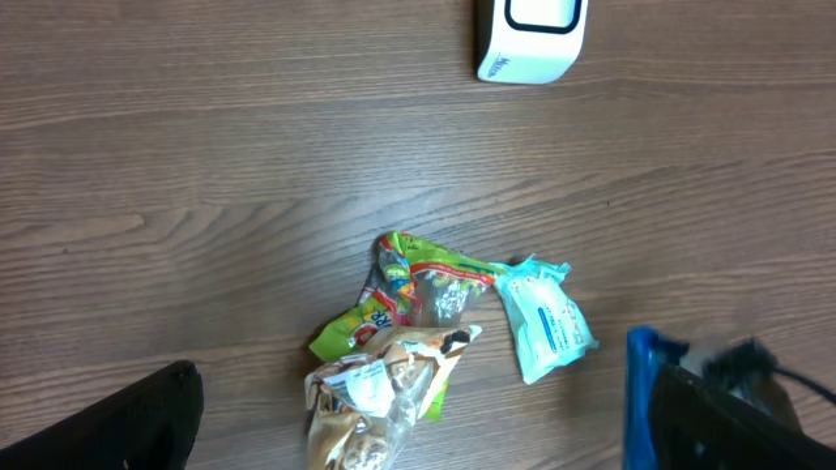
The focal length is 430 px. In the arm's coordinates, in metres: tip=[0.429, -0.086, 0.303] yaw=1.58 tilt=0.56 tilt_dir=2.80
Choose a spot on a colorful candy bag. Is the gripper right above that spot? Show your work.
Colorful candy bag: at (553, 337)
Spot straight below the gripper: (347, 292)
Offset right in the picture ≈ 0.188 m
Offset up in the picture ≈ -0.039 m
Picture right, in the arm's axes = (cos(yaw), sin(yaw)) = (cos(1.58), sin(1.58)) = (-0.009, 1.000)
Picture up, in the arm's axes = (-sin(yaw), cos(yaw)) = (-1.000, -0.009)
Move = offset right * picture right + offset up * picture up = 0.188 * (-0.009, 1.000) + (-0.039) * (-1.000, -0.009) = (0.037, 0.188) m
Goal = tip + move = (0.429, -0.086) + (0.037, 0.188) = (0.466, 0.102) m
Length of the move = sqrt(0.037^2 + 0.188^2) = 0.192 m
Lined up (within 0.02 m)? 0.192 >= 0.02, so no
